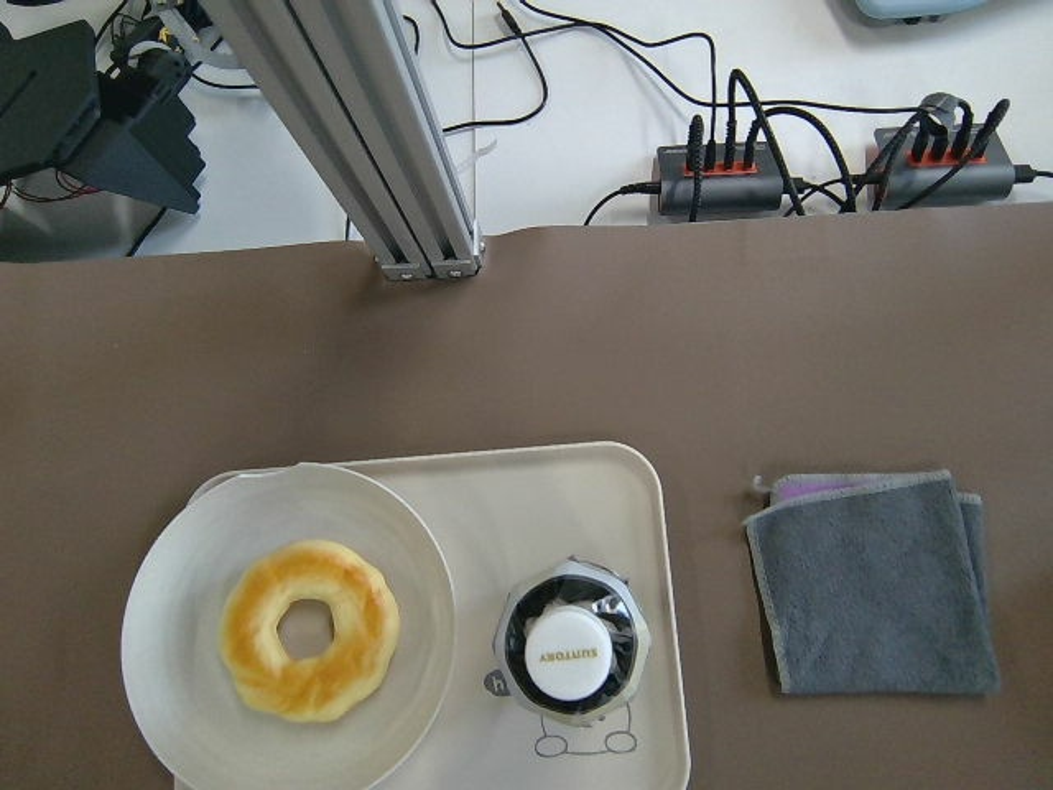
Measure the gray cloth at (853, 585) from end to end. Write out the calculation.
Actual span ≈ 13.0 cm
Edges: (759, 588), (984, 582)
Span in the image = √((984 - 759)² + (588 - 582)²) = 225 px
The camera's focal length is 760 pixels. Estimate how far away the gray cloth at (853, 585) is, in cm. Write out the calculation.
Depth = focal length × actual span / span in the image = 760 × 13.0 / 225 = 43.9 cm
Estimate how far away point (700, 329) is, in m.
0.501
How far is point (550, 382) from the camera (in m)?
0.501
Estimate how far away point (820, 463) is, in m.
0.476
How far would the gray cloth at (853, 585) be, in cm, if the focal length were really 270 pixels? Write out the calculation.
Depth = focal length × actual span / span in the image = 270 × 13.0 / 225 = 15.6 cm
